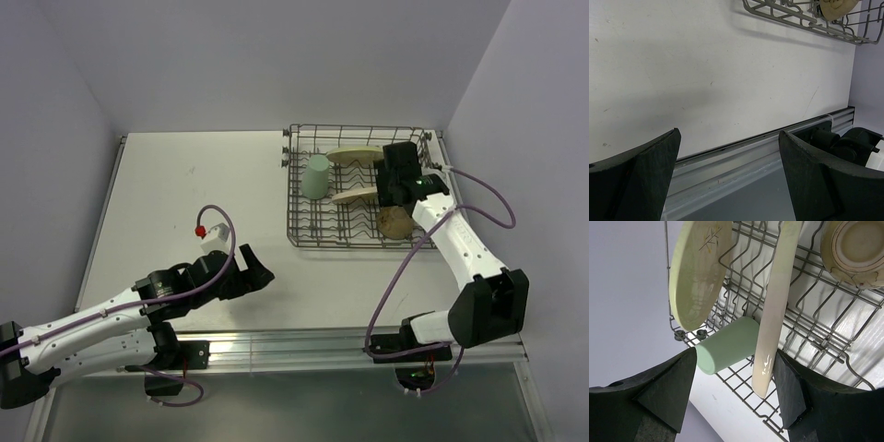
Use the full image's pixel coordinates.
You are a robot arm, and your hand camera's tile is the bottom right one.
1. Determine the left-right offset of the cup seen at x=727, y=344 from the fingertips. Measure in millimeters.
left 18 millimetres
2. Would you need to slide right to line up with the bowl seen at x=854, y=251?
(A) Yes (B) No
A
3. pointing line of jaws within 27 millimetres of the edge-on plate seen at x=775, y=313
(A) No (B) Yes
A
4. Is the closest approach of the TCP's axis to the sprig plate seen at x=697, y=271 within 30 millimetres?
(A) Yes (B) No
B
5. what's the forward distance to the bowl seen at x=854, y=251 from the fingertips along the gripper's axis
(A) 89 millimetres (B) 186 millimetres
A
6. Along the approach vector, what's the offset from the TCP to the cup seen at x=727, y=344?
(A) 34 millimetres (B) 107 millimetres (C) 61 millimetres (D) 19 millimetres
B
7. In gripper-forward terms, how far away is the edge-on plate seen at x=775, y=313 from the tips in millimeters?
9 millimetres
